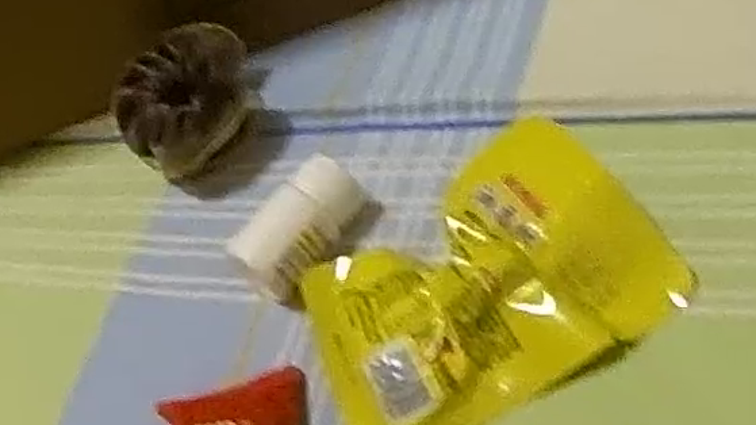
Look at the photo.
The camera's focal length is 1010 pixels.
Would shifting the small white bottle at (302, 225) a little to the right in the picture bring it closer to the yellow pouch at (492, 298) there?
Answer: Yes.
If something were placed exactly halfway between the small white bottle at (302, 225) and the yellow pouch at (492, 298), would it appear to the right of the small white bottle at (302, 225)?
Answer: Yes.
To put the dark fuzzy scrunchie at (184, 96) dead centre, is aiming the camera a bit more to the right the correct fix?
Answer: No.
